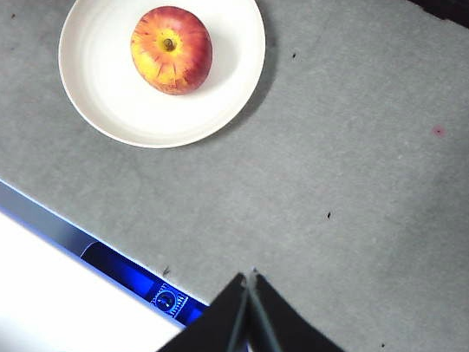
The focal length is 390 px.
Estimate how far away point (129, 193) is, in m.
0.380
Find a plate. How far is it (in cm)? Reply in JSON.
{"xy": [108, 94], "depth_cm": 39.2}
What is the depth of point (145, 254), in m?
0.370
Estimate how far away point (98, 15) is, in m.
0.403
